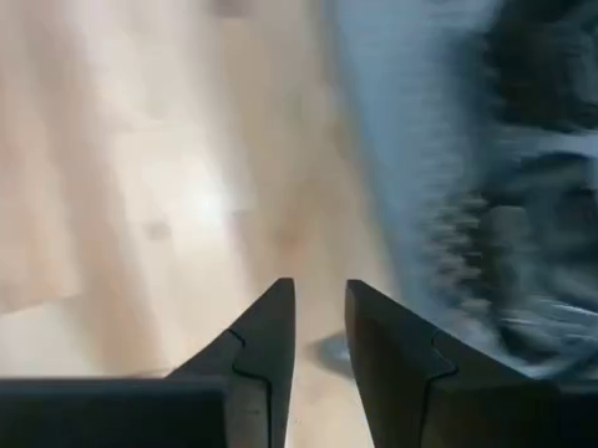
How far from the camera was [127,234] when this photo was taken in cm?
26.2

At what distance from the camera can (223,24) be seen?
0.312 metres

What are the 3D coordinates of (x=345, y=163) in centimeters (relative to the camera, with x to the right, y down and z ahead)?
(3.9, -5.0, 34.0)

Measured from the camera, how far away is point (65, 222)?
0.248 m

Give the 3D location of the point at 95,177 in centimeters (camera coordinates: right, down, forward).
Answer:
(-13.3, -3.1, 25.9)

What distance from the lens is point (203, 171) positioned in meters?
0.289

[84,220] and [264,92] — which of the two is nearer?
[84,220]

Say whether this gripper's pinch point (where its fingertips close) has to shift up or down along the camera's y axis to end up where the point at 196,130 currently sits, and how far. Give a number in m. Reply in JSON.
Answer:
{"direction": "up", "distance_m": 0.088}

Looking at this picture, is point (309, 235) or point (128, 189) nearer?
point (128, 189)

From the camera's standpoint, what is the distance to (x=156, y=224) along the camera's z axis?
0.888 ft

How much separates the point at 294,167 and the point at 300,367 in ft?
0.501

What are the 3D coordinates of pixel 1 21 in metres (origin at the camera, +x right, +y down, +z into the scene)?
(-0.189, -0.129, 0.249)

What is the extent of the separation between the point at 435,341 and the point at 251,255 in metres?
0.232

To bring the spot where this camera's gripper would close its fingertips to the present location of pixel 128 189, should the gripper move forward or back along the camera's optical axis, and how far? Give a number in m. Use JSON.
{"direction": "forward", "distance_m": 0.157}

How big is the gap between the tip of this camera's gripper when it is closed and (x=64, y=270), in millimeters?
204

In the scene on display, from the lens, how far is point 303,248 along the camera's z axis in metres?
0.313

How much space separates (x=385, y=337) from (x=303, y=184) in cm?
25.2

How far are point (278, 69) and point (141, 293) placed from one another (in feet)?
0.664

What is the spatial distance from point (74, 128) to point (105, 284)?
104 millimetres

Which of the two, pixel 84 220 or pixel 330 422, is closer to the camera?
pixel 84 220

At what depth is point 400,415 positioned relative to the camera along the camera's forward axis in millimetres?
69

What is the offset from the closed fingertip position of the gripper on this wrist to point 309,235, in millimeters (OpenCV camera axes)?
(1, -10, 208)

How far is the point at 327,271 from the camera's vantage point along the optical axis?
31.9 centimetres

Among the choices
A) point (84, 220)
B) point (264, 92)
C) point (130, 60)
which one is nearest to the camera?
point (84, 220)

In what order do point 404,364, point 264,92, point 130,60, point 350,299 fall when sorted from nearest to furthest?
point 404,364
point 350,299
point 130,60
point 264,92

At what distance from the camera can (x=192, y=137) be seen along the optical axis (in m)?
0.289
